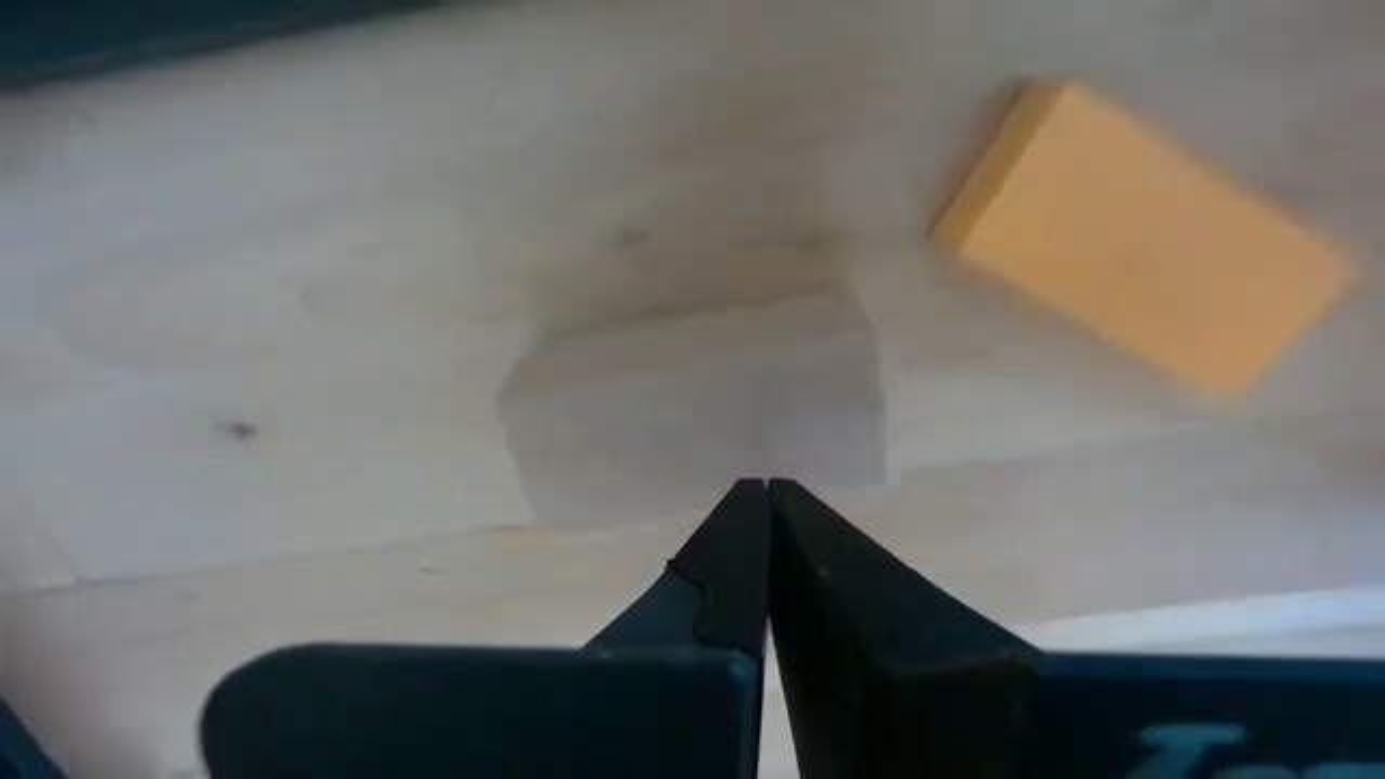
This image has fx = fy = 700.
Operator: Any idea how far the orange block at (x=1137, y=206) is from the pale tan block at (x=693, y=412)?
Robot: About 8.8cm.
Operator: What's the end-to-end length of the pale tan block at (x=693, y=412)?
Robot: About 7.9cm.
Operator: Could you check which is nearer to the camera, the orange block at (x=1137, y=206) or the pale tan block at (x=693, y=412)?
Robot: The orange block.
